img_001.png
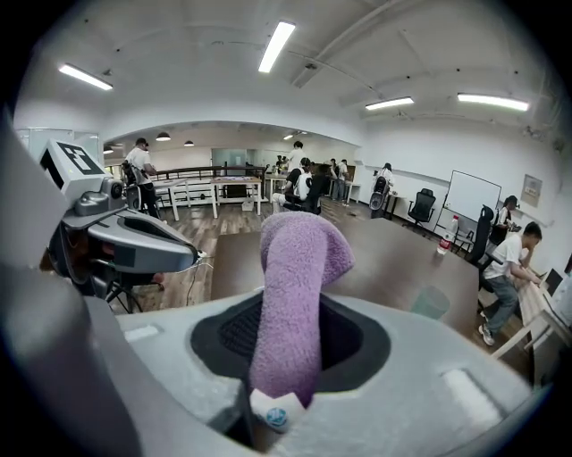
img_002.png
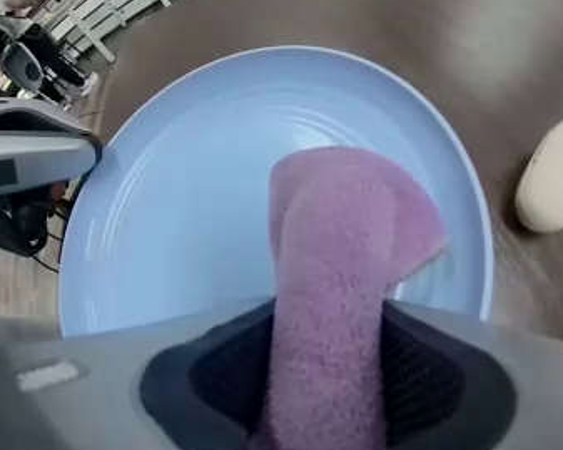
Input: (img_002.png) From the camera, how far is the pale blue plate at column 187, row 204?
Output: 0.17 m
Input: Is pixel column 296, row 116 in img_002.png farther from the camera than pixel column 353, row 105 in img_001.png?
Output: no
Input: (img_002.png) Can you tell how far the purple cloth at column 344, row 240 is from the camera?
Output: 0.09 m
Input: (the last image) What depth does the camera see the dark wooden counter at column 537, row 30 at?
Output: 0.11 m
